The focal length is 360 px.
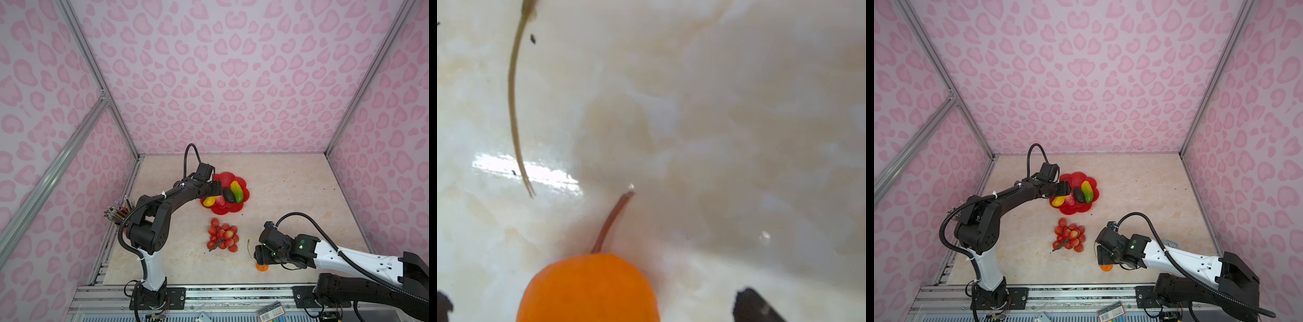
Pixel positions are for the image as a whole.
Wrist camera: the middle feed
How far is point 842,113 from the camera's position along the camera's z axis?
13.3 centimetres

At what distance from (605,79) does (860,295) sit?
117 millimetres

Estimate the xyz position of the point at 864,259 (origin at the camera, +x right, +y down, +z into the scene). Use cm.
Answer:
(7.2, 3.1, 14.7)

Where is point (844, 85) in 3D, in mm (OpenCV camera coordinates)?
(63, -25, 130)

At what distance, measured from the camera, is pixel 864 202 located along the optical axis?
5.55 inches

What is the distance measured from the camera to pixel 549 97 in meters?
0.14

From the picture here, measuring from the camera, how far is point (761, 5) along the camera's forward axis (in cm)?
12.5

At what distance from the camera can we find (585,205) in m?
0.15

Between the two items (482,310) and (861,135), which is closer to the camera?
(861,135)

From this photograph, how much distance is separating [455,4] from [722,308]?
0.16 metres

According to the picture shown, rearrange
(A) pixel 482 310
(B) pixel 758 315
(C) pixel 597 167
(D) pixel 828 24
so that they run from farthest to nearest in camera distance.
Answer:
(A) pixel 482 310 → (C) pixel 597 167 → (D) pixel 828 24 → (B) pixel 758 315

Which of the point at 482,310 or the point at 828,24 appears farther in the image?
the point at 482,310

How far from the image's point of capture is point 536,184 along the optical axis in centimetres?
15.0

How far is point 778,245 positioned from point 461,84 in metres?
0.14

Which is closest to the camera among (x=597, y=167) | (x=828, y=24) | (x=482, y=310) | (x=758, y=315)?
(x=758, y=315)

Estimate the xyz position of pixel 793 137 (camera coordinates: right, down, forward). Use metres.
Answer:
(0.048, -0.009, 0.136)

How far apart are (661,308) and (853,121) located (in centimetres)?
9.8

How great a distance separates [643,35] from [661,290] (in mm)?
97

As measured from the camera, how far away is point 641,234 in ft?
0.50

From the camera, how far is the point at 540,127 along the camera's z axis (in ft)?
0.47

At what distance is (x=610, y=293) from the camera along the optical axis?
12.6 cm

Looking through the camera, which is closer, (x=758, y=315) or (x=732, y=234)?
(x=758, y=315)
